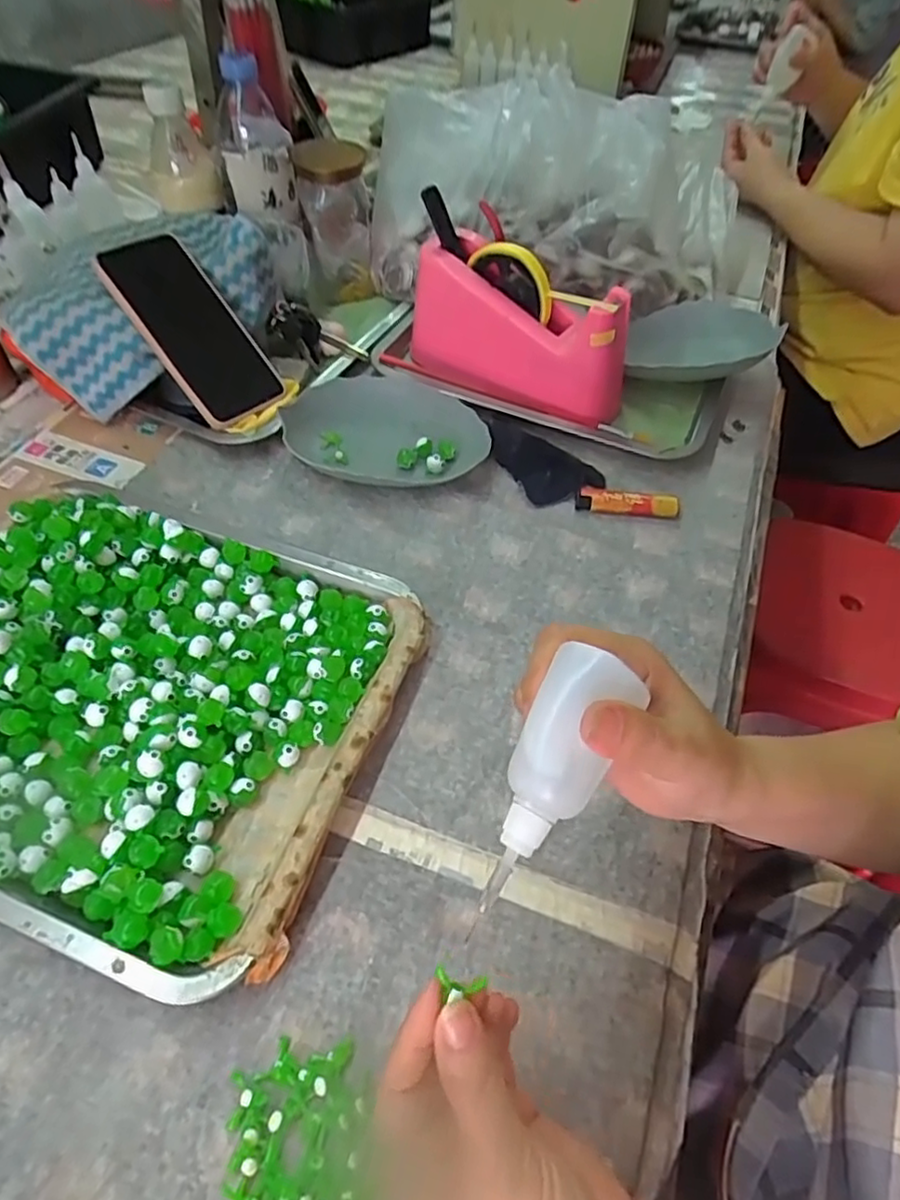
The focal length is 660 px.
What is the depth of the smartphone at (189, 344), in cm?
53.7
